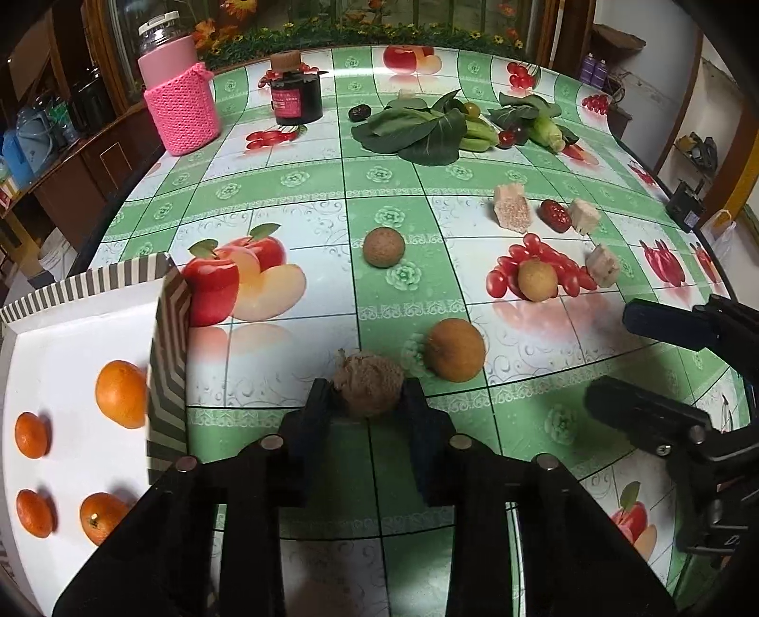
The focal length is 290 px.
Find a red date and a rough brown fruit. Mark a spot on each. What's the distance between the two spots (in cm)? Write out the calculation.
Red date: at (555, 216), depth ≈ 17.6 cm
Rough brown fruit: at (367, 387), depth ≈ 11.4 cm
Offset across the image ≈ 17.2 cm
Depth offset = 17.6 − 11.4 = 6.2 cm
Distance = √(offset across the image² + depth offset²) = √(17.2² + 6.2²) = 18.3 cm
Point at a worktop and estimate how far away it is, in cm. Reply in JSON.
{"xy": [284, 180], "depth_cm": 21.2}
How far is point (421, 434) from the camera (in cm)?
8.4
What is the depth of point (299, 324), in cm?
14.6
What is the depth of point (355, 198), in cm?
19.8
